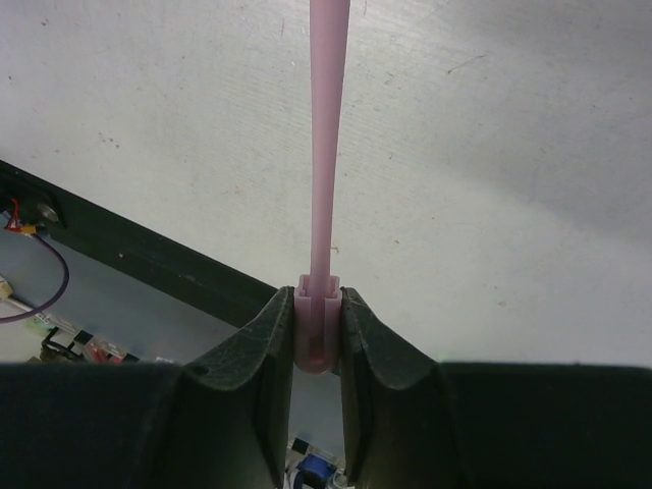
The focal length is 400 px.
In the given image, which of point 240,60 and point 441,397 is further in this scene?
point 240,60

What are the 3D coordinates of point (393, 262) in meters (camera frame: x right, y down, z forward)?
(0.061, 0.017, 0.351)

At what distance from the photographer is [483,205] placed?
275 millimetres

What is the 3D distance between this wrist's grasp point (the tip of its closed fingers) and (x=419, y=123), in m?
0.153

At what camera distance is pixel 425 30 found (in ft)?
0.698

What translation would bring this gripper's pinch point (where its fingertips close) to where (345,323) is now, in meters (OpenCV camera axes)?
(0.009, 0.002, -0.044)

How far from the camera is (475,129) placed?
24.0 centimetres

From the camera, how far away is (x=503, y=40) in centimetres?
20.2

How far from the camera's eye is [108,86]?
33.1 cm

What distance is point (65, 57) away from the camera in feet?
1.071

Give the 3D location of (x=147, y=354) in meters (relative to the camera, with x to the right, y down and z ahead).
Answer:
(-0.365, 0.229, 0.824)

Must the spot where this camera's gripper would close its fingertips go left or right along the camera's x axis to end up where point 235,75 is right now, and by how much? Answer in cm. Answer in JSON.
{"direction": "left", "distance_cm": 5.8}

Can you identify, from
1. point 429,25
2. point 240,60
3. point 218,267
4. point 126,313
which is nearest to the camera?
point 429,25

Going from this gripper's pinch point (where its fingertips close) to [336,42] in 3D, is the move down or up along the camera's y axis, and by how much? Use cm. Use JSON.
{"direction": "up", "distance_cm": 7.2}

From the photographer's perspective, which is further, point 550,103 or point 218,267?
point 218,267

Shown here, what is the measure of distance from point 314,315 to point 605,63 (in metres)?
0.190

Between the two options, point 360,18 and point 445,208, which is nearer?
point 360,18

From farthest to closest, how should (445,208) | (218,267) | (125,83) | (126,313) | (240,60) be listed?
(126,313) → (218,267) → (125,83) → (445,208) → (240,60)

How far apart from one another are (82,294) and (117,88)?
0.527m

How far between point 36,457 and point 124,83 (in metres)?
0.356

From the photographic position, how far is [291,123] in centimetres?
28.9

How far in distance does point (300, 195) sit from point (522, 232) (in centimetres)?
17.2

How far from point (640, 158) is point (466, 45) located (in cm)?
11.4

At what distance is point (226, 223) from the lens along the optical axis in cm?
40.3

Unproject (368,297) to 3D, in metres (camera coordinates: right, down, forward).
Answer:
(0.044, 0.055, 0.402)

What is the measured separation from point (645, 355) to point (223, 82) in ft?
1.270

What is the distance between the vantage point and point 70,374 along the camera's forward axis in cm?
3.2
